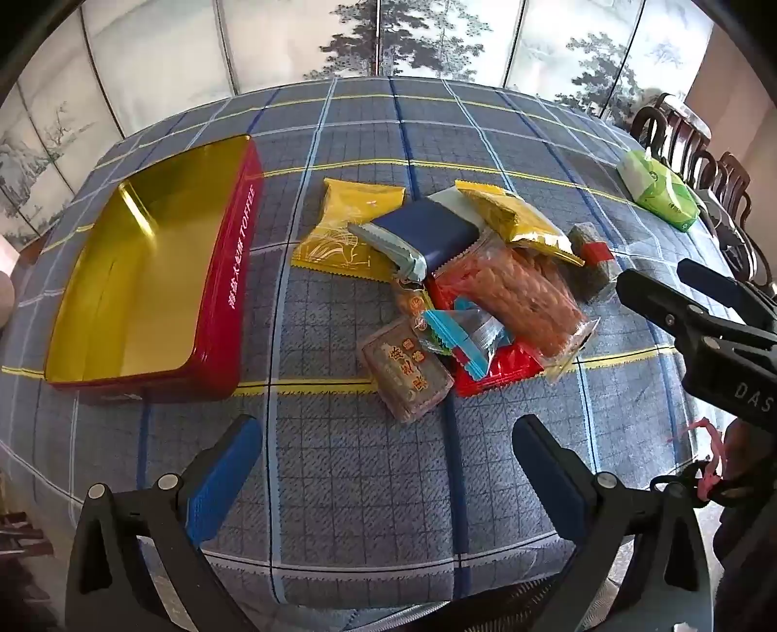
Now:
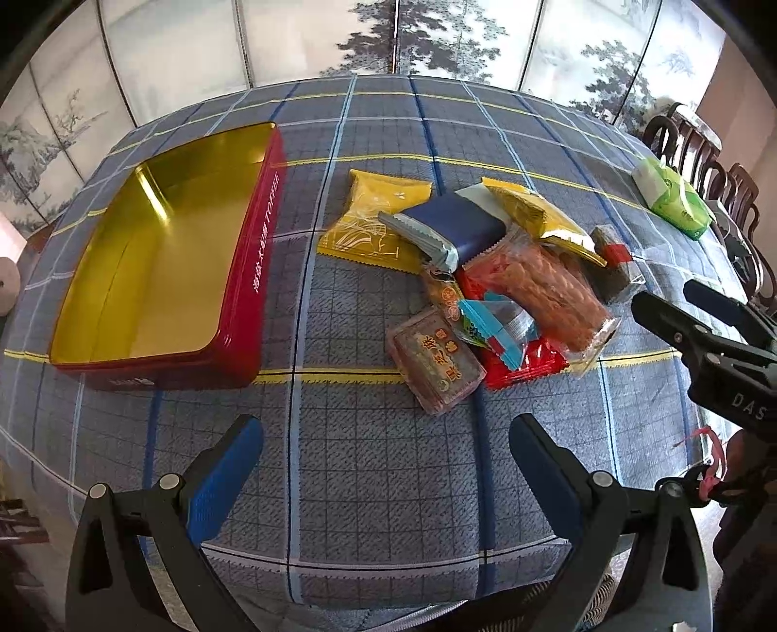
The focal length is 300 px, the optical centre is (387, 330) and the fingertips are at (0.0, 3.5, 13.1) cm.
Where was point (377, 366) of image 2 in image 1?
[349, 376]
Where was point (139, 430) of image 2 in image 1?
[131, 442]
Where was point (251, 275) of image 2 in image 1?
[226, 291]
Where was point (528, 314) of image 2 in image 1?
[497, 321]
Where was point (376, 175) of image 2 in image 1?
[349, 183]
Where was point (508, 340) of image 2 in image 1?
[473, 349]
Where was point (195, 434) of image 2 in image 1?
[183, 445]
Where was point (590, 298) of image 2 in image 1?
[565, 302]
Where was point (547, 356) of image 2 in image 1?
[521, 361]
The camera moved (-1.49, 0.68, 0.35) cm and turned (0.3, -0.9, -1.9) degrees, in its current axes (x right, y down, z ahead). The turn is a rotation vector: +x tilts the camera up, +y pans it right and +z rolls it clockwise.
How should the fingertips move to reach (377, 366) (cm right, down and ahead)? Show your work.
Match in image 1: (349, 376)
Lens distortion: small
With the camera's turn undone = (349, 376) rotated by (-0.3, 0.9, 1.9) degrees = (352, 376)
Disparity in x = 352 − 377 = -25 px
Pixels from centre = 352 − 387 = -35 px
Depth = (focal length × move right − pixels from centre × move ahead) ÷ disparity = (300 × (-1.49) − (-35) × 0.35) ÷ (-25) = (-447 − (-12.25)) ÷ (-25) = -434.75 ÷ (-25) = 17.4 cm
Right of the camera = (x − centre x) × depth ÷ focal length = (377 − 387) × 17.4 ÷ 300 = -0.6 cm
Down from the camera = (y − centre y) × depth ÷ focal length = (366 − 330) × 17.4 ÷ 300 = 2.1 cm
Offset = (right, down, depth) − fingertips = (-0.6, 2.1, 17.4) − (0.0, 3.5, 13.1) = (-0.6, -1.4, 4.3) cm
Would closing now pinch that exact spot? no
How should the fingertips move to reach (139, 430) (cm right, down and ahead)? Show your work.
Match in image 1: (131, 442)
Lens distortion: too large to triangulate
Depth by eye ≈ 14.2 cm
Right of the camera ≈ -16.8 cm
Down from the camera ≈ 6.7 cm
Offset = (right, down, depth) − fingertips = (-16.8, 6.7, 14.2) − (0.0, 3.5, 13.1) = (-16.8, 3.2, 1.1) cm
Would closing now pinch that exact spot? no
